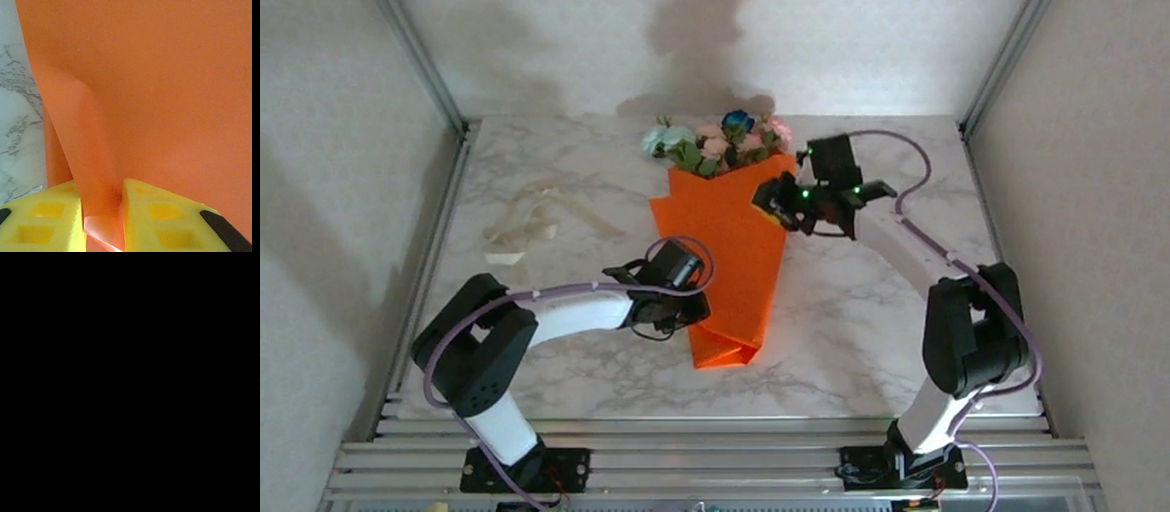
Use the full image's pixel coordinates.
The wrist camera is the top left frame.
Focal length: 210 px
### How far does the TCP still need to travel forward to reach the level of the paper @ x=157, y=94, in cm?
3.2 cm

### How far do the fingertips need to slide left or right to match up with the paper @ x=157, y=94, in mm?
right: 26 mm

